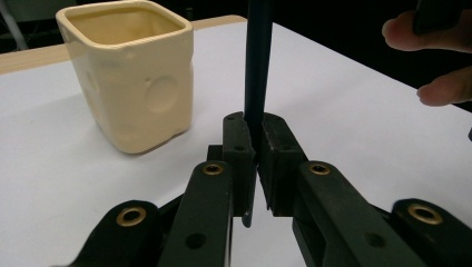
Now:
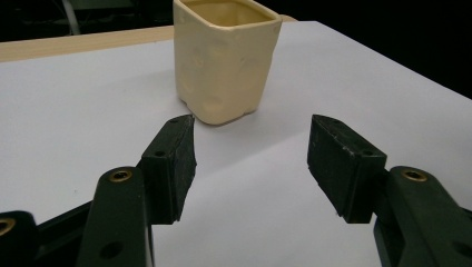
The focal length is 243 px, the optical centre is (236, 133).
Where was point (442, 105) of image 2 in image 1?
[392, 99]
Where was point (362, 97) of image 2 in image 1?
[310, 100]
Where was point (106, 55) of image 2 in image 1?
[14, 79]
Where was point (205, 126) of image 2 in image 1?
[126, 156]
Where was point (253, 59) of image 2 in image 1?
[163, 77]
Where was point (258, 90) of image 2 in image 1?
[184, 109]
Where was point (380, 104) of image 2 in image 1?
[329, 105]
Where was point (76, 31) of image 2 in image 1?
[22, 46]
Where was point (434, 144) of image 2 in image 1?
[384, 144]
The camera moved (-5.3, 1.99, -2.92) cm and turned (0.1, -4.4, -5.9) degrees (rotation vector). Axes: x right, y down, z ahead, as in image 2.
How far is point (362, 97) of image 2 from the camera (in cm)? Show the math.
Same point in image 1: (310, 100)
Lens distortion: small
Without the rotation = (310, 100) rotated by (-0.1, 4.4, 5.9) degrees = (334, 108)
Shift in x = 334 - 362 = -28 px
Pixels from centre = 334 - 236 = 98 px
Depth = (focal length * move right - pixels from centre * move ahead) / shift = (243 * (-5.3) - 98 * (-2.92)) / (-28) = (-1287.9 - (-286.16)) / (-28) = -1001.74 / (-28) = 35.8 cm
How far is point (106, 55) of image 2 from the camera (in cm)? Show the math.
Same point in image 1: (14, 79)
Lens distortion: small
Without the rotation = (14, 79) rotated by (-0.1, 4.4, 5.9) degrees = (52, 63)
Shift in x = 52 - 106 = -54 px
Pixels from centre = 52 - 236 = -184 px
Depth = (focal length * move right - pixels from centre * move ahead) / shift = (243 * (-5.3) - (-184) * (-2.92)) / (-54) = (-1287.9 - 537.28) / (-54) = -1825.18 / (-54) = 33.8 cm
